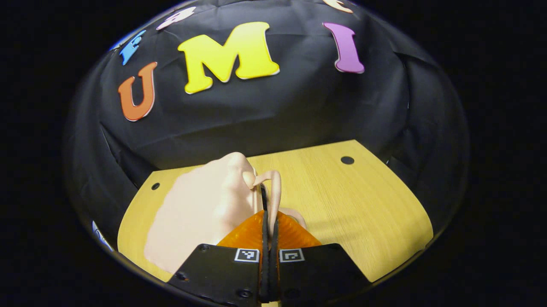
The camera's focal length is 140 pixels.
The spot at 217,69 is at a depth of 33.5 centimetres.
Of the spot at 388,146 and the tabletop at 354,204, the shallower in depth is the tabletop at 354,204.
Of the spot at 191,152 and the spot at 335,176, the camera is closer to the spot at 335,176.
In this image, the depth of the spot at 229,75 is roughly 35.7 centimetres.
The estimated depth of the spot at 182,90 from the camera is 35.6 centimetres.
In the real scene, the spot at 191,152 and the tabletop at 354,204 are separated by 63.4 centimetres, point to point.
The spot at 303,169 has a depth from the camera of 45.5 centimetres.
